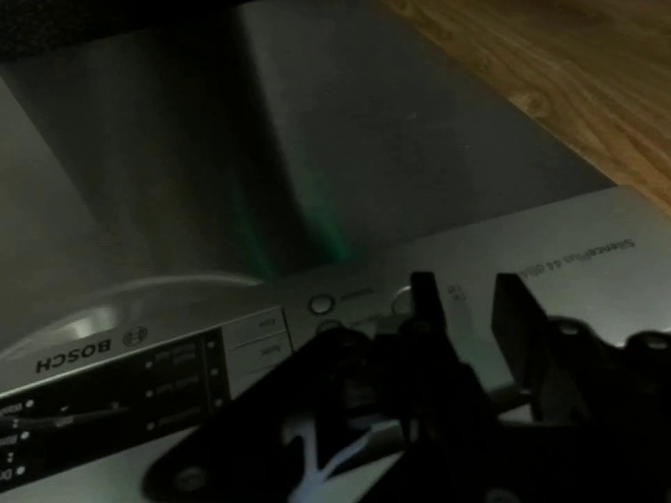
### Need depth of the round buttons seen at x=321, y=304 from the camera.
roughly 24.5cm

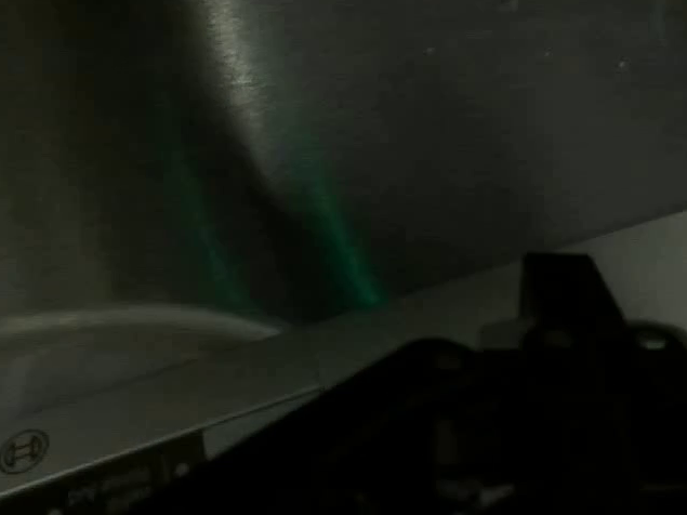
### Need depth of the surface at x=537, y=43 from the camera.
roughly 31.3cm

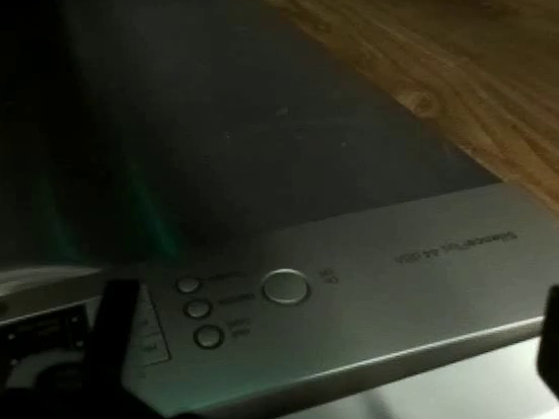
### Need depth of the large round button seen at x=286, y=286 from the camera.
roughly 33.9cm

